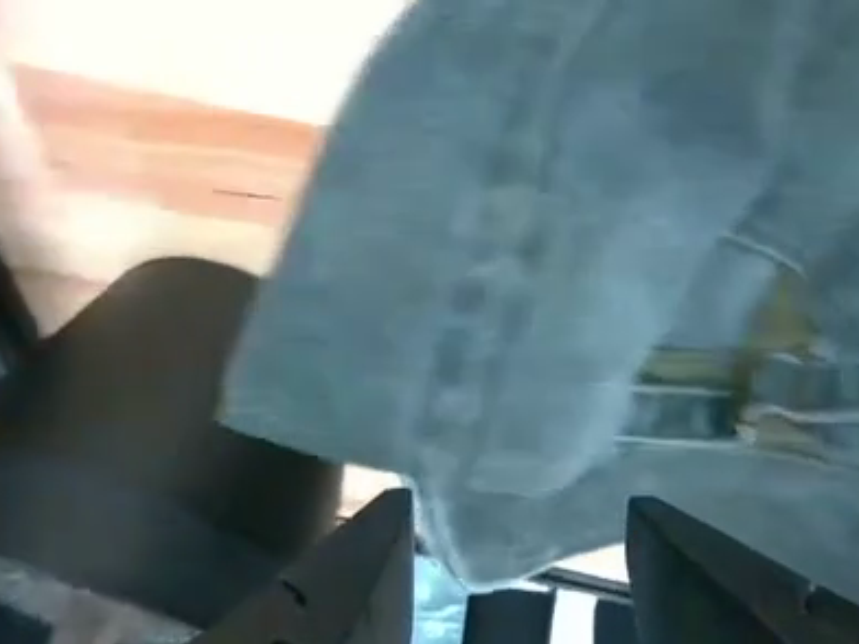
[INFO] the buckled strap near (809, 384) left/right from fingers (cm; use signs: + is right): 7.3
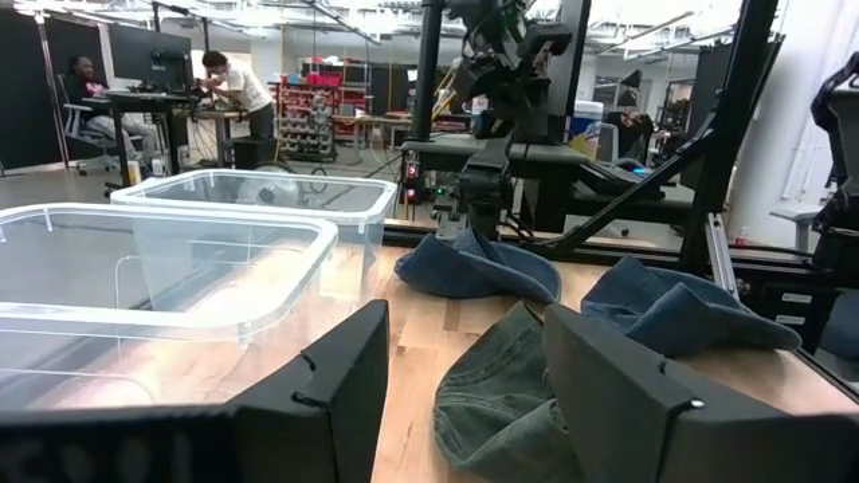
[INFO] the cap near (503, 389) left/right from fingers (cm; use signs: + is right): 4.8
